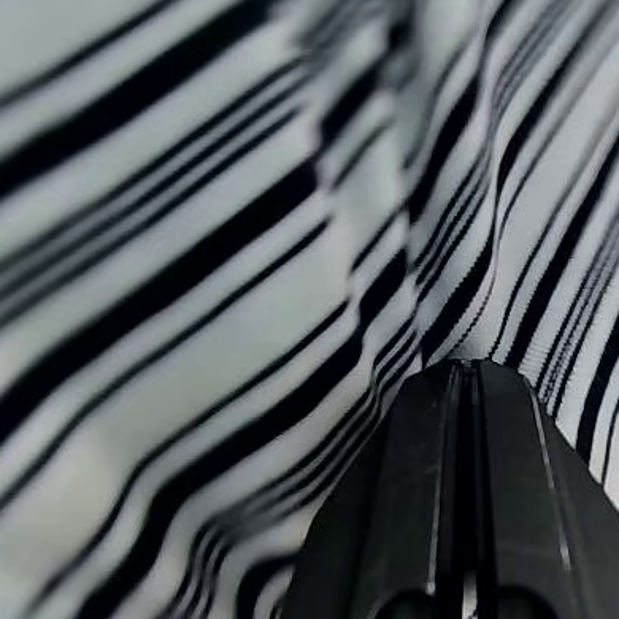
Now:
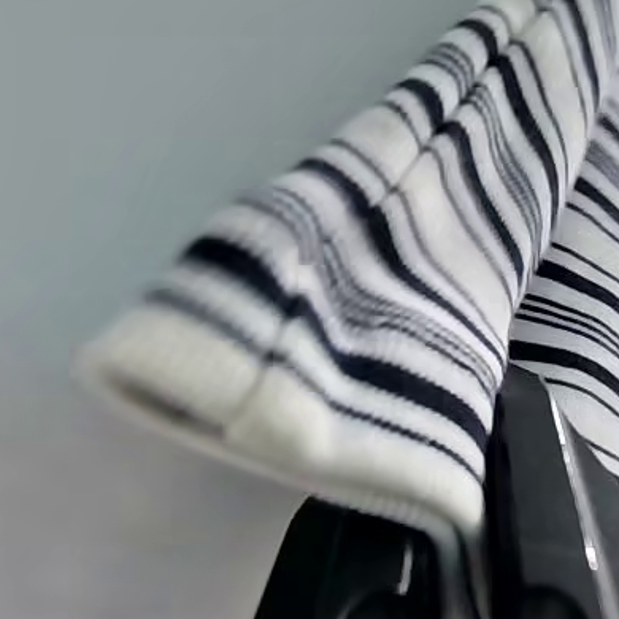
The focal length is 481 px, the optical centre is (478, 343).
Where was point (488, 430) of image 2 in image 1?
moved
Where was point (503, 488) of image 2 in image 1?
on the gripper
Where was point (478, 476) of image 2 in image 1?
moved
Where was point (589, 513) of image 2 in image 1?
moved
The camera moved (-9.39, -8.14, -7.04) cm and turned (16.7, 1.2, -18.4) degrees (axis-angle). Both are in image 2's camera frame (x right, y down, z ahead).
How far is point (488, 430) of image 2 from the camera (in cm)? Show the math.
In image 1: it moved, so can't triangulate
Estimated depth ≈ 6.4 cm
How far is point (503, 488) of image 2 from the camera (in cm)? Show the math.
In image 1: it moves with the camera, so can't triangulate
Estimated depth ≈ 5.8 cm
